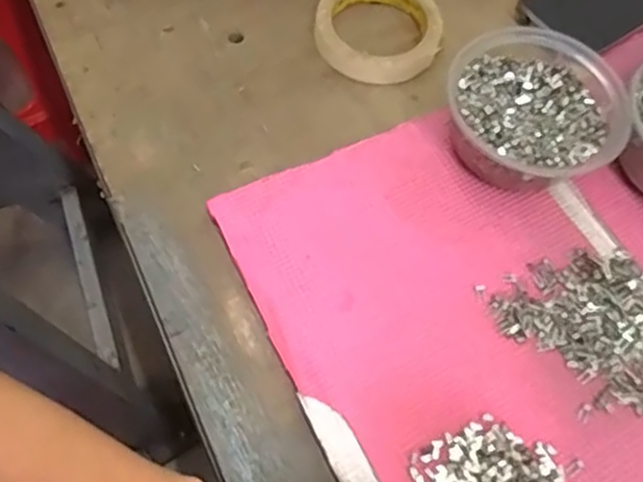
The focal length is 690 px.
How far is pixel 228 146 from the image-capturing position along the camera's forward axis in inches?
19.43

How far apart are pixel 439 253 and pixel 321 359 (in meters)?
0.106

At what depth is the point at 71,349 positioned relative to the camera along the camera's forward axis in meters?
0.879

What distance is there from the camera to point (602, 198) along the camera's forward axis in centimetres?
49.4

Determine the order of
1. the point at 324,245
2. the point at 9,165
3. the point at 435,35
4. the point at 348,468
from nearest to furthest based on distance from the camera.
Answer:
the point at 348,468 < the point at 324,245 < the point at 435,35 < the point at 9,165

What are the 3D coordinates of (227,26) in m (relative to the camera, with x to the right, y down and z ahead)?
(-0.077, -0.175, 0.539)

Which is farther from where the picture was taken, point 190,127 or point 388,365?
point 190,127

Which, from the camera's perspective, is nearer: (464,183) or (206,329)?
(206,329)

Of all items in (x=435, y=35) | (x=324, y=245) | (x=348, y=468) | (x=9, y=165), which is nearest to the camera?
(x=348, y=468)

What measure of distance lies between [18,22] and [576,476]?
2.917 feet

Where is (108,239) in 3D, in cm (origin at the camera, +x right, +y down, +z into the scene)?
(-36.0, -0.5, 113.5)

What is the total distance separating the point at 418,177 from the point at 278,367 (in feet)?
0.531

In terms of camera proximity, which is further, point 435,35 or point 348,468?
point 435,35

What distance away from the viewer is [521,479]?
1.335 feet

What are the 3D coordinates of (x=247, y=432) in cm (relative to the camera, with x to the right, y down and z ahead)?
(-4.5, 11.1, 41.8)

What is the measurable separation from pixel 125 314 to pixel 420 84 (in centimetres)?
71.4

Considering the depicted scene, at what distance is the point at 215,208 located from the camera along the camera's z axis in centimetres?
45.8

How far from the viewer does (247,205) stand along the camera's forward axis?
0.461 m

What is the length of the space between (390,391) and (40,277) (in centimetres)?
81.5

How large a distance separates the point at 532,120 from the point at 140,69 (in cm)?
29.2

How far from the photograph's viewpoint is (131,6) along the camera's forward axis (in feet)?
1.762

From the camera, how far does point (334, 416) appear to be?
16.32 inches

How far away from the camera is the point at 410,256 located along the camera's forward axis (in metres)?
0.461
